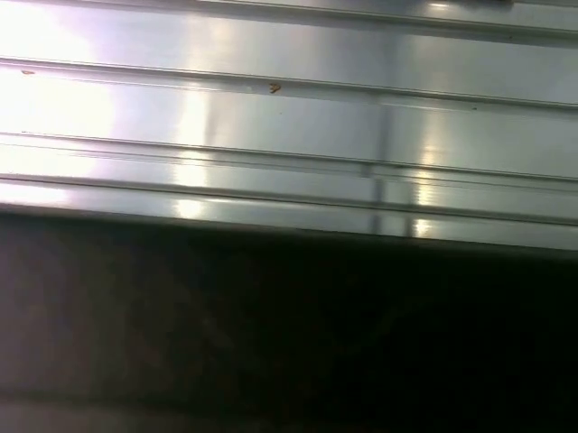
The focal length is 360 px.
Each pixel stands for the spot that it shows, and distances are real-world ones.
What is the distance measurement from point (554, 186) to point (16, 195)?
300 mm

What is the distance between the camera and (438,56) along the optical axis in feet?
0.641

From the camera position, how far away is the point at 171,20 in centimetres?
19.4

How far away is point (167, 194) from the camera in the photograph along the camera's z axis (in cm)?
19.8

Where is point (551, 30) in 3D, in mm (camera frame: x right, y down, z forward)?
(144, -105, 194)

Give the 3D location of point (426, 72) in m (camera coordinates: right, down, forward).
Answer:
(0.076, -0.082, 0.196)

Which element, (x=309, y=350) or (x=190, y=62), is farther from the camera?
(x=190, y=62)

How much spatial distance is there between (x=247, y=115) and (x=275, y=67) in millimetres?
31

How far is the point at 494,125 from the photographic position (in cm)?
19.8

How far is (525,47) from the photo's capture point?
0.640 ft

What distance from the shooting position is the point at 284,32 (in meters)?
0.195

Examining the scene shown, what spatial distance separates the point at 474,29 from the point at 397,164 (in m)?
0.085

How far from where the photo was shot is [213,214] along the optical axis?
7.74 inches

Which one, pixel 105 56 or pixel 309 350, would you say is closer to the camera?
pixel 309 350

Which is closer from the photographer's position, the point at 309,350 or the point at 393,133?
the point at 309,350

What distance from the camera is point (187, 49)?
195 millimetres

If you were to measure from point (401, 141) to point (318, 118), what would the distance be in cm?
4.8

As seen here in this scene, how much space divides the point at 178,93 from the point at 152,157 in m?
0.038

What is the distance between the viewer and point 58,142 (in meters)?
0.197

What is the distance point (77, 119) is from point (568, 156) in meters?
0.275

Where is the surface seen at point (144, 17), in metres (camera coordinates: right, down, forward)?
(-0.079, -0.112, 0.194)
